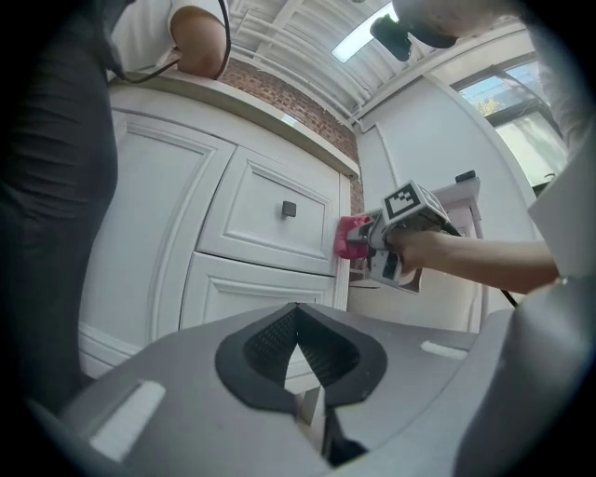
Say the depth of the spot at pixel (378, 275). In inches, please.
8.3

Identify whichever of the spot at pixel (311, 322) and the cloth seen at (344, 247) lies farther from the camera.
cloth seen at (344, 247)

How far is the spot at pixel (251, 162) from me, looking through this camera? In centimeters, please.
26.2

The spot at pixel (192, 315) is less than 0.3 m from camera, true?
Yes.

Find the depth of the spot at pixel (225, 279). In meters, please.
0.199

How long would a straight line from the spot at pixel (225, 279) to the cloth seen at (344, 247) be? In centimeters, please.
25.2

